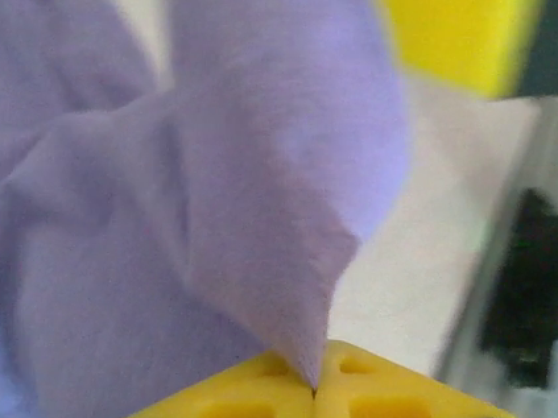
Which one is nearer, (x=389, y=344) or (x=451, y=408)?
(x=451, y=408)

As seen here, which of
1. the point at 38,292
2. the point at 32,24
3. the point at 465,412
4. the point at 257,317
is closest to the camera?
the point at 465,412

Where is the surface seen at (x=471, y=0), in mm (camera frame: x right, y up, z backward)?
(30, 32, -77)

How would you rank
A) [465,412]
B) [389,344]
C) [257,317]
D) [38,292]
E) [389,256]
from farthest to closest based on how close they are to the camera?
[389,256] → [389,344] → [38,292] → [257,317] → [465,412]

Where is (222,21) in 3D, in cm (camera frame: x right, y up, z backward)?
(-1.1, 3.6, -9.8)

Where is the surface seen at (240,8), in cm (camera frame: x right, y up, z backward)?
(-0.7, 3.8, -9.6)

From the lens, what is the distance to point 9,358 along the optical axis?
20.5 cm

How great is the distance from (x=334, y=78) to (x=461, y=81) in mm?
23

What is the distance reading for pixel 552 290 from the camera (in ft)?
1.330

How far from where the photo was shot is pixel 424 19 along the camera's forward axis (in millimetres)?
83

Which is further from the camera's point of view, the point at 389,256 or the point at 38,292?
the point at 389,256

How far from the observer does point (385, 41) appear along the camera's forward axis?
91 mm

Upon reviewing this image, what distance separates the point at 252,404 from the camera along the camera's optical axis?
7.3 centimetres

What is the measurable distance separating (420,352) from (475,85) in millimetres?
305

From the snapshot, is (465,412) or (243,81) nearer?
(465,412)

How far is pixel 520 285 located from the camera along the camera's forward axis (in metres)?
0.428

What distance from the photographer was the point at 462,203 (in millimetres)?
456

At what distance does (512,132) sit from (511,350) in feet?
0.836

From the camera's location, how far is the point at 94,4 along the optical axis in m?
0.344

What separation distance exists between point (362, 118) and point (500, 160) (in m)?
0.471

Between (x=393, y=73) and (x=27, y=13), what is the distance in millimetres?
260

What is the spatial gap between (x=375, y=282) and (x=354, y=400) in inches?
12.05

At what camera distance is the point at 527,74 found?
0.090 meters
